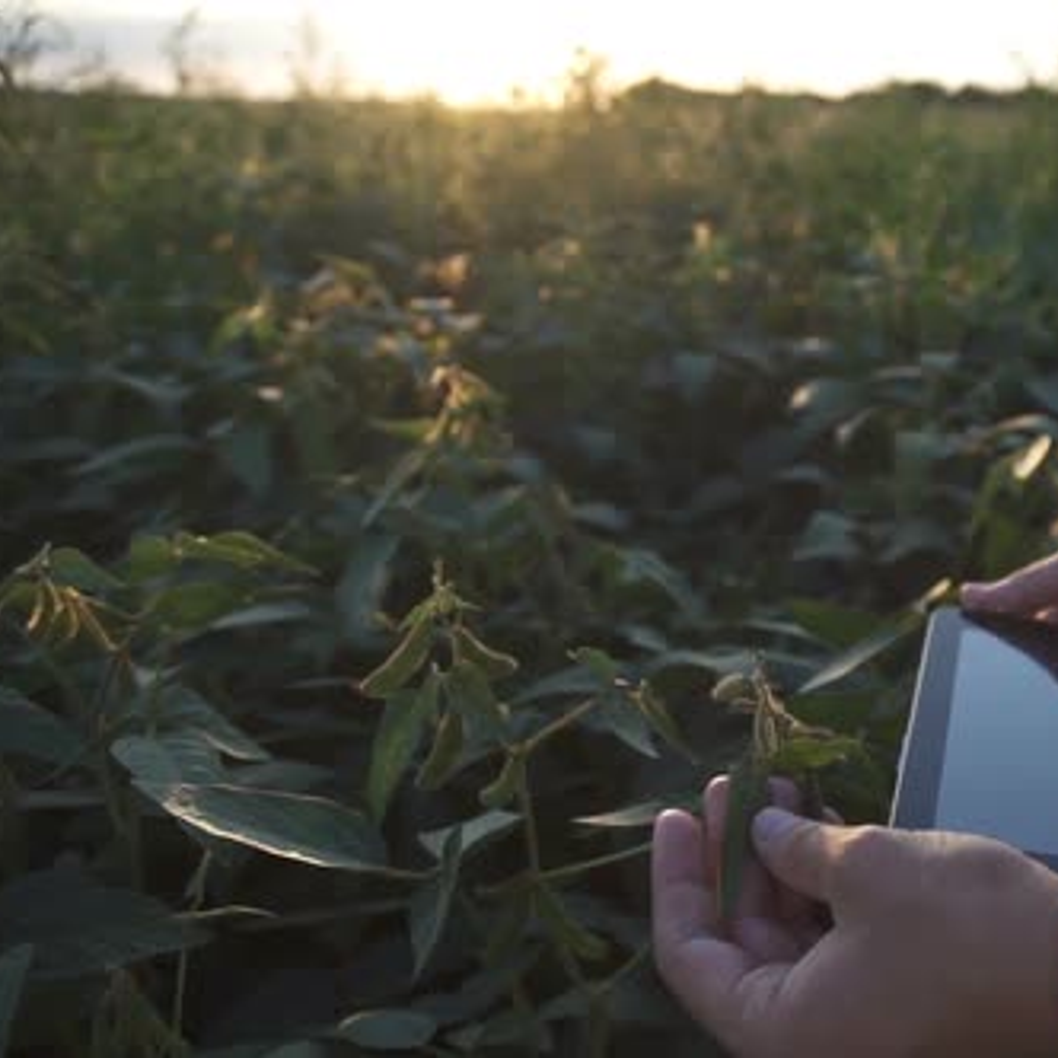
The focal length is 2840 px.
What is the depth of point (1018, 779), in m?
1.340
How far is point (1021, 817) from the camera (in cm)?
130.3
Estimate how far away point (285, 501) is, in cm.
199.0
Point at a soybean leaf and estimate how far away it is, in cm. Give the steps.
Location: (278, 823)
Edge pixels: (138, 785), (387, 852)
Size in pixels = √((387 − 138)² + (852 − 785)²) = 258 px
Physical size ≈ 11.4 cm
Distance = focal length × physical size ÷ size in pixels = 2840 × 11.4 ÷ 258 = 125.5 cm
